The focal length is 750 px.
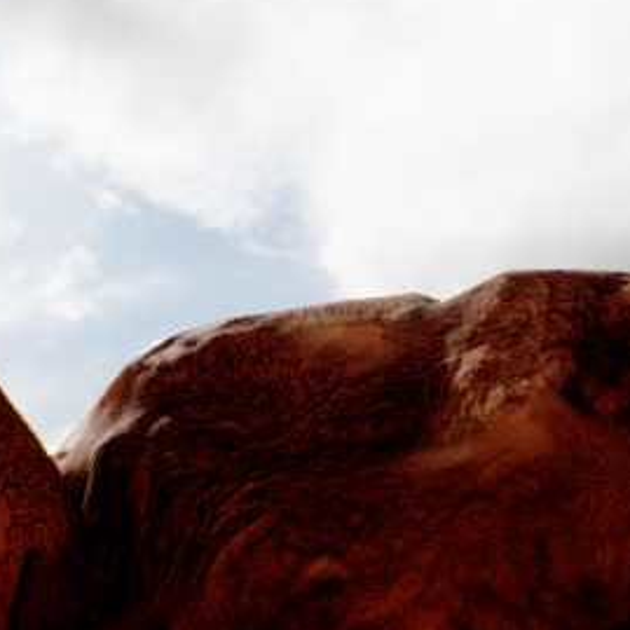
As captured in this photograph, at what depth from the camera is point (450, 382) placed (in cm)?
1116

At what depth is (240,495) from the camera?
1082 cm

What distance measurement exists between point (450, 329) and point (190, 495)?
483cm

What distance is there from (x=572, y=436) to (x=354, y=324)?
465 cm

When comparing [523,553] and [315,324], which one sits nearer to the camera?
[523,553]

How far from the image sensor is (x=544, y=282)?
11977 mm

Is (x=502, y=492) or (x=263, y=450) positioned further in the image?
(x=263, y=450)

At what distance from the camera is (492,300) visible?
1182 cm

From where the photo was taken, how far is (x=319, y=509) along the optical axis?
397 inches

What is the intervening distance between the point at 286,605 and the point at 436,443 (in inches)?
120

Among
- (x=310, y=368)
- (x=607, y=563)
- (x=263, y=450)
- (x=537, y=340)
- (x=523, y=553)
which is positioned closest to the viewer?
(x=607, y=563)

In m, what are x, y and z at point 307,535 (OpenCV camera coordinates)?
(-0.11, 2.94, 9.83)

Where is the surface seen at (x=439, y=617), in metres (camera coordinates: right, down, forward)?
(1.38, 3.41, 8.39)

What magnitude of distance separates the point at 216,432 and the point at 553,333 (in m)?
5.51

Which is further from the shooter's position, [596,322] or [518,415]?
[596,322]

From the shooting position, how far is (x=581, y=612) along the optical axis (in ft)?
25.2

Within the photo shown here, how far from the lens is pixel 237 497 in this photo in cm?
1081

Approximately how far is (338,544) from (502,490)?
7.10ft

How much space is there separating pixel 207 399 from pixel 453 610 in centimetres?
615

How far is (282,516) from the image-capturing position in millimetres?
10210

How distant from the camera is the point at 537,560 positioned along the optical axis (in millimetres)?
8295

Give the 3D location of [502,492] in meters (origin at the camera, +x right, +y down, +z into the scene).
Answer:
(2.28, 2.21, 9.29)

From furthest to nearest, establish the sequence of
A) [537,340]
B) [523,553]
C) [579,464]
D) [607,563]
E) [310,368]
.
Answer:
[310,368], [537,340], [579,464], [523,553], [607,563]
